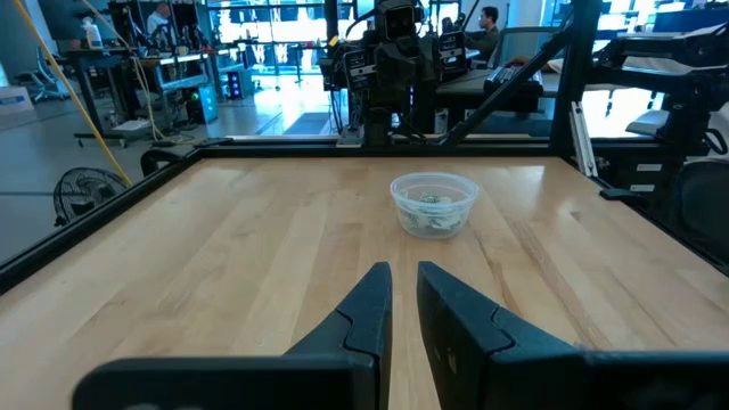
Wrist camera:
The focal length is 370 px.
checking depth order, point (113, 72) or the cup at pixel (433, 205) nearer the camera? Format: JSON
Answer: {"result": "cup at pixel (433, 205)"}
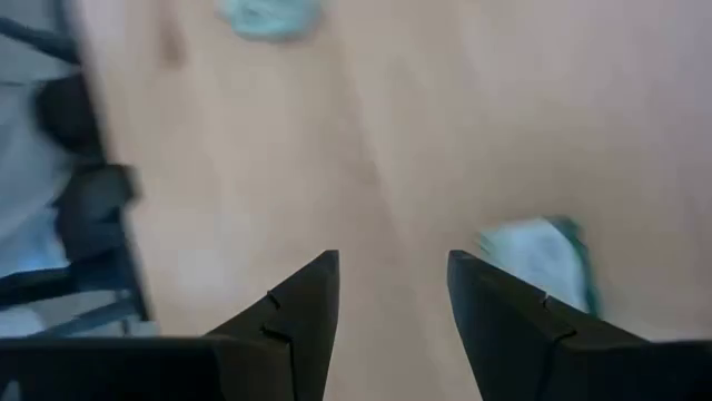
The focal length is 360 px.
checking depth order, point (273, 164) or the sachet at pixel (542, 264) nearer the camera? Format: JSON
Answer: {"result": "sachet at pixel (542, 264)"}
